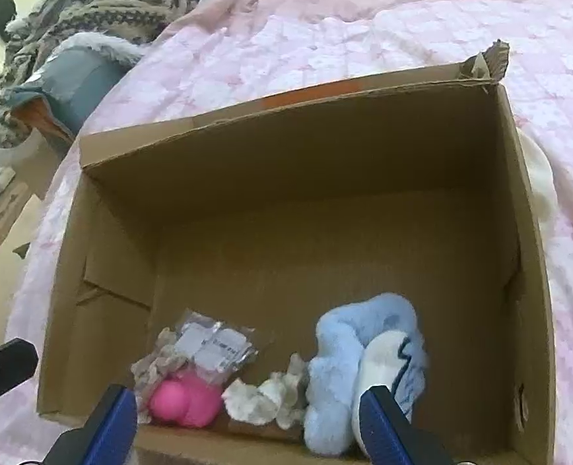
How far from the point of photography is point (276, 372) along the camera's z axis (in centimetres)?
26.5

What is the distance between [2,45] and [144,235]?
331.8cm

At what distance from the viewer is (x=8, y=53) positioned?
971mm

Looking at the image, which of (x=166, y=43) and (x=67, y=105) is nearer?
(x=67, y=105)

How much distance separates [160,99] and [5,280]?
1.47 meters

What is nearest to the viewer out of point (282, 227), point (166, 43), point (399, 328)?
point (399, 328)

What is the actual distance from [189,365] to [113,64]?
2.076ft

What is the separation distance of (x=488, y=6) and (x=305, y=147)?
71.3 centimetres

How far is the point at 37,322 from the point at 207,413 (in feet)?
0.87

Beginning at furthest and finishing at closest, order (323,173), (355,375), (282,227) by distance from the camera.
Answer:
(282,227)
(323,173)
(355,375)

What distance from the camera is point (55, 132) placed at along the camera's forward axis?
0.55 meters

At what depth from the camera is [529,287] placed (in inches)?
6.24

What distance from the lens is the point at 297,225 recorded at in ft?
1.01

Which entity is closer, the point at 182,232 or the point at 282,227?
the point at 282,227

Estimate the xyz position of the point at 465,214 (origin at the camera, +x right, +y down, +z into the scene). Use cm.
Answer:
(12.3, -1.6, 26.2)

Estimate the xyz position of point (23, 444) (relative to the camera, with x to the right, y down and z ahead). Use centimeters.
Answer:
(-24.6, 19.3, 28.3)

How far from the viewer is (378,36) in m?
0.64

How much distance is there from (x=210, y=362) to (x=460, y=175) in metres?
0.21

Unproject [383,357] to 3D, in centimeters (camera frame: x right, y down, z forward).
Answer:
(4.7, 5.8, 18.3)

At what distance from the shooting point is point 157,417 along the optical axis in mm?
251

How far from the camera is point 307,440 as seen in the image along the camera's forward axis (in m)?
0.18

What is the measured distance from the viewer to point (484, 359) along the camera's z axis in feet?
0.72

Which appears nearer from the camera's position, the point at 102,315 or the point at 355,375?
the point at 355,375
